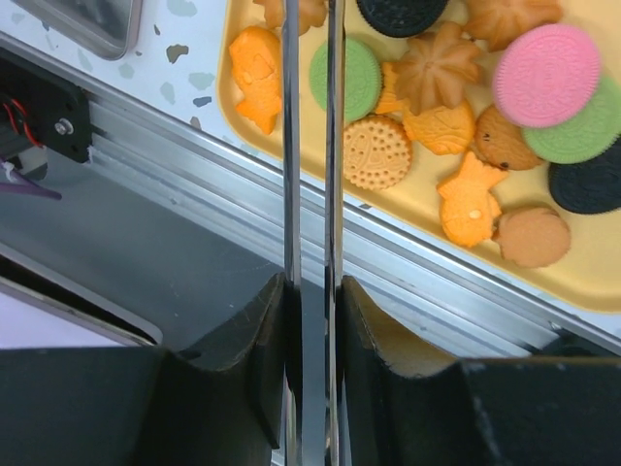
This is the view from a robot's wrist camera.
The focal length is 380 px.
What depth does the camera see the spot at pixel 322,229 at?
29.9 centimeters.
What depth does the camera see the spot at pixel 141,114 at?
29.2 centimeters.
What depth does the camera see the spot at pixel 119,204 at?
36.3 centimeters.
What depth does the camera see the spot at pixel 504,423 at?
3.0 centimeters.
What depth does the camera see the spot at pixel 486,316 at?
30.0 centimeters.
